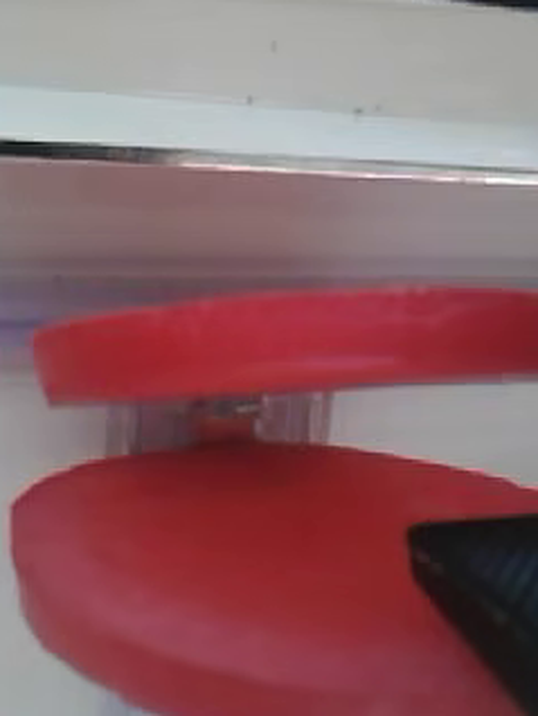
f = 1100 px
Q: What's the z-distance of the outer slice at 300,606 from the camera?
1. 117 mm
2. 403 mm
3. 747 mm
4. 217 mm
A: 1
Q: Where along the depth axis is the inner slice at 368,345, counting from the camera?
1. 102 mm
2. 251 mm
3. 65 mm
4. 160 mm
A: 1
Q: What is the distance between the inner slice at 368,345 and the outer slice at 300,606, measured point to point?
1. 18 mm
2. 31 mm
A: 2
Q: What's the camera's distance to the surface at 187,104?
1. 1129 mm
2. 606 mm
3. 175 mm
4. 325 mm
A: 3
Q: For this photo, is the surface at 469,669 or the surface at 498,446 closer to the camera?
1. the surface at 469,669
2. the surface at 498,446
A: 1
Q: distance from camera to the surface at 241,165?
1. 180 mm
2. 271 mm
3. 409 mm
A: 1
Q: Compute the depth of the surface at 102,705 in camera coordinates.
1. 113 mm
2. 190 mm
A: 2
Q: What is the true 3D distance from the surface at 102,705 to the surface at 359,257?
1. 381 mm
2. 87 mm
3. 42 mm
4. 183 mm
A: 2
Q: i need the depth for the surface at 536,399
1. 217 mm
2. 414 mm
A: 1
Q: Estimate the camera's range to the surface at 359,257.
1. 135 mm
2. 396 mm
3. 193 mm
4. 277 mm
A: 3
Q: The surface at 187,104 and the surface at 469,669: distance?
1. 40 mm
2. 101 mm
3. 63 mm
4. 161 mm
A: 2
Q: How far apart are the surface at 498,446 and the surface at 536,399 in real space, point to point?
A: 12 mm
